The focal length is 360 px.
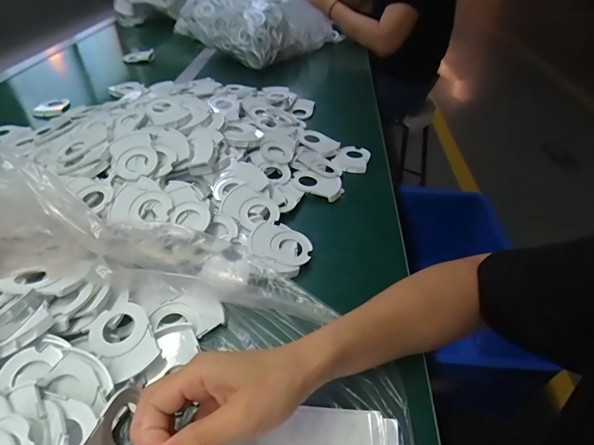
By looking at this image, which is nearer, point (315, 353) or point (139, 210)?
point (315, 353)

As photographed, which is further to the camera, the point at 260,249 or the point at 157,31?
the point at 157,31

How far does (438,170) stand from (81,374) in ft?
5.73

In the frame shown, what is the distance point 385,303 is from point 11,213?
398mm

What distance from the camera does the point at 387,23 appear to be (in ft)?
3.15

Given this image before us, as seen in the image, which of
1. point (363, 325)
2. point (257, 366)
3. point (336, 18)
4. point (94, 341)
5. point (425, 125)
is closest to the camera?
point (257, 366)

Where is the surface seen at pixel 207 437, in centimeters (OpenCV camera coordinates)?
(-5.8, 13.8, 23.2)

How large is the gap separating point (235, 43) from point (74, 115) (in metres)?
0.42

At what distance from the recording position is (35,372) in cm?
31.0

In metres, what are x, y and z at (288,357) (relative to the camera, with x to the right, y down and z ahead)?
(-0.006, 0.098, 0.264)

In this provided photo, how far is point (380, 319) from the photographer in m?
0.31

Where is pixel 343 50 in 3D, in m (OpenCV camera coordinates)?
(0.141, -0.522, 1.102)

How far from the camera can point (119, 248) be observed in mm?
368

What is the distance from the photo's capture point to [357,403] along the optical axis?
0.32 metres

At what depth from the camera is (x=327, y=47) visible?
111.4cm

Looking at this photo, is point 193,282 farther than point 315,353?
Yes

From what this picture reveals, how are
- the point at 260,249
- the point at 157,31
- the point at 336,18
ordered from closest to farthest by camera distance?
the point at 260,249
the point at 336,18
the point at 157,31

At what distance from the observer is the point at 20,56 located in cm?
207.5

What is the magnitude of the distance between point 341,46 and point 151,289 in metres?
1.01

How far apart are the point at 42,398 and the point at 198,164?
30.2 centimetres

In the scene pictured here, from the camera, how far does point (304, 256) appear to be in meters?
0.44

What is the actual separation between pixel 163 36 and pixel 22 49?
1.34 m

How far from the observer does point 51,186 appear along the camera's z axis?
1.231 ft
